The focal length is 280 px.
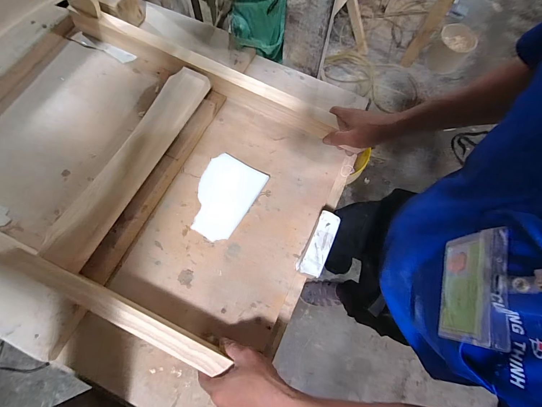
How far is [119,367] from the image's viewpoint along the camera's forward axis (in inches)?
18.55

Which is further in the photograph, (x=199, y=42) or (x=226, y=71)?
(x=199, y=42)

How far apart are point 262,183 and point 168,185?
190mm

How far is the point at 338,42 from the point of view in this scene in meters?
1.936

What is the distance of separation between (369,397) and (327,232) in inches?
43.24

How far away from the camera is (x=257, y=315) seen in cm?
50.8

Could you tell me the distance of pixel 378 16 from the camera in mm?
2016

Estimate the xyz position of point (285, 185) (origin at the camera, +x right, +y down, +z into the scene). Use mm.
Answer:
(30, -38, 598)

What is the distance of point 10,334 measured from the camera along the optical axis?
0.460 m

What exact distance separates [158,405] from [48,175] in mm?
467

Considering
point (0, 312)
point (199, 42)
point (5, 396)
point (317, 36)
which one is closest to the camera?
point (0, 312)

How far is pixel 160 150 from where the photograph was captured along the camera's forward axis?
0.553 meters

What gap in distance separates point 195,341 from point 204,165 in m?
0.342

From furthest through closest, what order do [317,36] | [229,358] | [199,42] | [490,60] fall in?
1. [490,60]
2. [199,42]
3. [317,36]
4. [229,358]

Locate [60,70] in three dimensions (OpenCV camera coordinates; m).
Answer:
(-0.476, -0.301, 0.640)

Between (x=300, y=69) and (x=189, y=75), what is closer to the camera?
(x=189, y=75)

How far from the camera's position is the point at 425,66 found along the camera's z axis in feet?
6.058

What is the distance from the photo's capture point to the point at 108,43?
2.194 feet

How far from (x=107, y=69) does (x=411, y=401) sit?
159.7 cm

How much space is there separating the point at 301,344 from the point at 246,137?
1048 mm

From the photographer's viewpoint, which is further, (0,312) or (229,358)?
(0,312)

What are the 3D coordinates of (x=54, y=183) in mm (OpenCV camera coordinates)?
(-422, -38, 551)

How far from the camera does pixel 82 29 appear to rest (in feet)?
2.207
